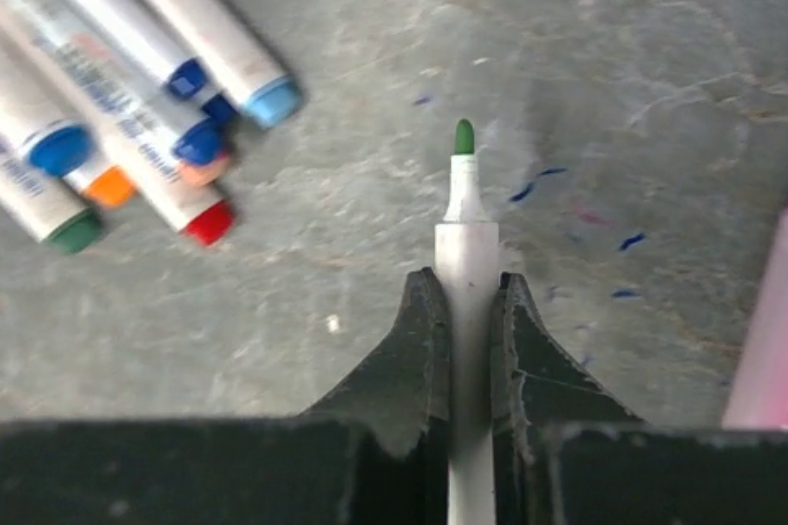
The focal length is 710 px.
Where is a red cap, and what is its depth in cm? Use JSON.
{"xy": [210, 223], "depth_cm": 18.2}
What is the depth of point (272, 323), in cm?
19.7
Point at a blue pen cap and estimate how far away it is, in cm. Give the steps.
Location: (61, 152)
Endpoints: (37, 166), (88, 136)
Size in pixels = √((88 - 37)² + (166 - 136)²) = 59 px
Actual size ≈ 1.4 cm
Distance from the camera = focal length × actual size / size in pixels = 710 × 1.4 / 59 = 16.8 cm
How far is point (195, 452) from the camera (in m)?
0.03
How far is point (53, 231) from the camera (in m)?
0.19
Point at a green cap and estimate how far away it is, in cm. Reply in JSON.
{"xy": [80, 231], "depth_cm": 19.6}
